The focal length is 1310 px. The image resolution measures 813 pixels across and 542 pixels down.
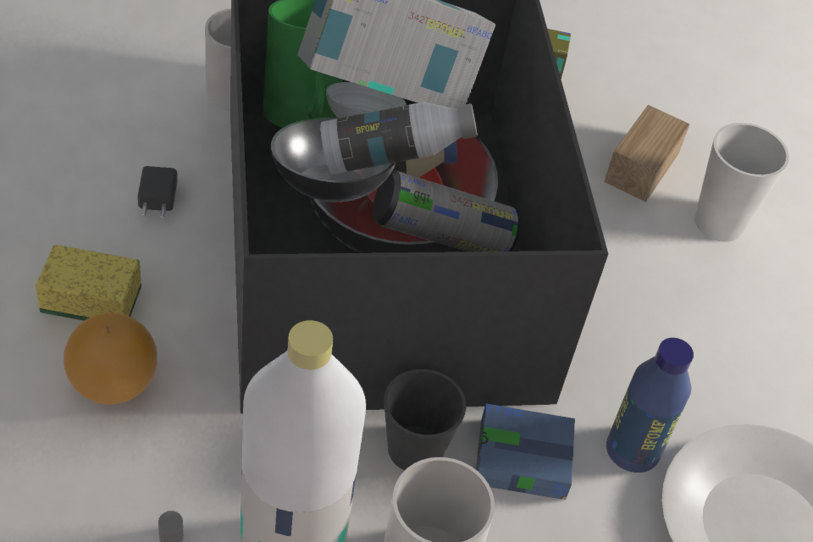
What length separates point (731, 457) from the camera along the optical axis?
1.225m

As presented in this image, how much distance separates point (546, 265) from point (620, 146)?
378 mm

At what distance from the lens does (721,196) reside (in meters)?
1.366

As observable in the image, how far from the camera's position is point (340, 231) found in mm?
1276

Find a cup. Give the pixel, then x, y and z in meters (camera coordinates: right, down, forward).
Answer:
(422, 414), at (0.014, 0.132, 1.206)

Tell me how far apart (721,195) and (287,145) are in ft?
1.506

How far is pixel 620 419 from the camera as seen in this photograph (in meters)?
1.187

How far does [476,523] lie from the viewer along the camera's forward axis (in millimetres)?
1100

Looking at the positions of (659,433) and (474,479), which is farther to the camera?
(659,433)

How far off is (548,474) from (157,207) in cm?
49.0

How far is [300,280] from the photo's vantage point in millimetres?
1072

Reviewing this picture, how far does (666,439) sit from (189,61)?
70.5 cm

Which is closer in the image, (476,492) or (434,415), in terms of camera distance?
(476,492)

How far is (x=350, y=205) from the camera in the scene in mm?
1381

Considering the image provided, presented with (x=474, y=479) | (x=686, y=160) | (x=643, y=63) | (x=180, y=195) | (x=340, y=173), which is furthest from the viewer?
(x=643, y=63)

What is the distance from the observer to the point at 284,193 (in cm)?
139.1

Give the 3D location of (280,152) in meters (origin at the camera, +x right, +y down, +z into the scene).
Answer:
(-0.117, -0.110, 1.226)

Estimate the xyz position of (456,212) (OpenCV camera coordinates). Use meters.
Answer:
(0.046, -0.054, 1.217)
